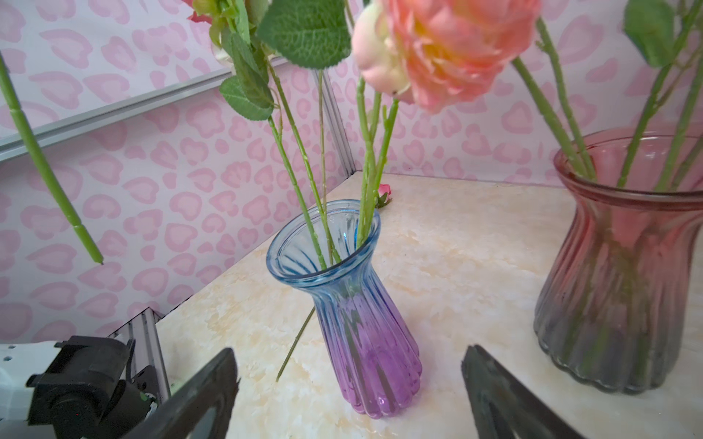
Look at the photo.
Query: how far ahead of the gripper tips is the vase near (372, 346) along its axis
Answer in cm.
Result: Around 10 centimeters
Query: Relative to the TCP, is the vase near (372, 346) off to the right?
Result: Yes
